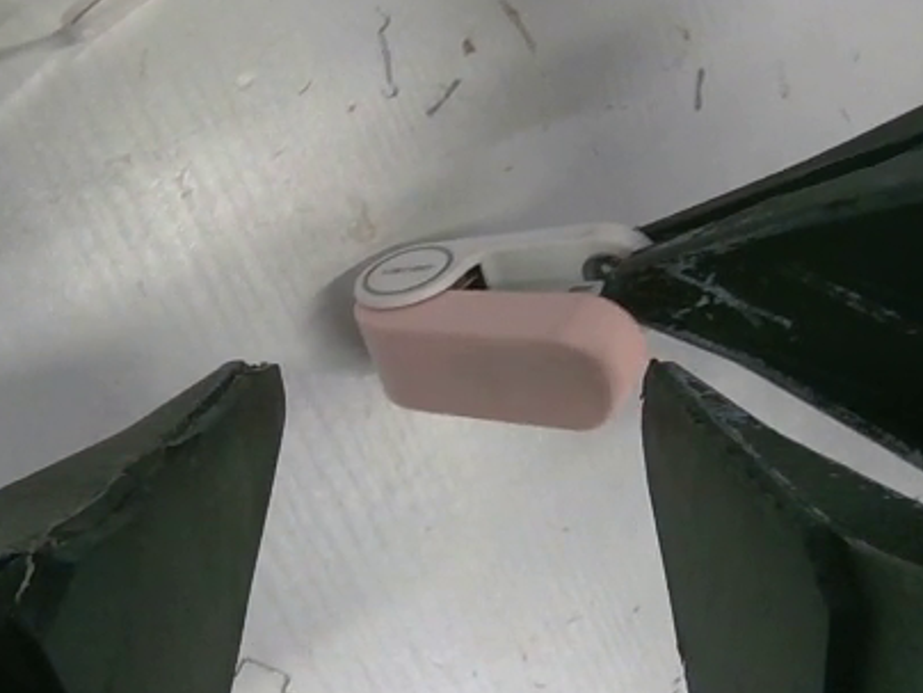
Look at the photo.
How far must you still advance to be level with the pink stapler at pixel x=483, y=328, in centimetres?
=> 2.0 cm or so.
